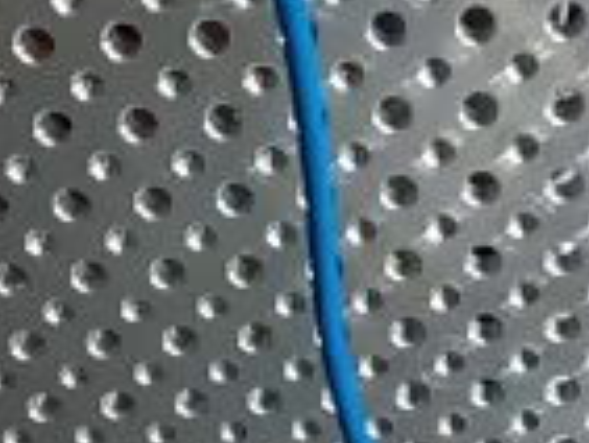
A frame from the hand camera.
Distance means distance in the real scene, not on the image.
Prompt: Let me check the distance from pixel x=582, y=336 to pixel x=114, y=436. No need to be exact. Write numbers in words.
Response: thirteen centimetres

Prompt: Compute the depth of pixel x=549, y=336 in camera coordinates. No need to be exact. Write numbers in words.
Response: thirty-two centimetres

Prompt: How much further from the lens than pixel x=269, y=89 is pixel x=114, y=436? No need to be exact. Write numbers in words.
Response: five centimetres

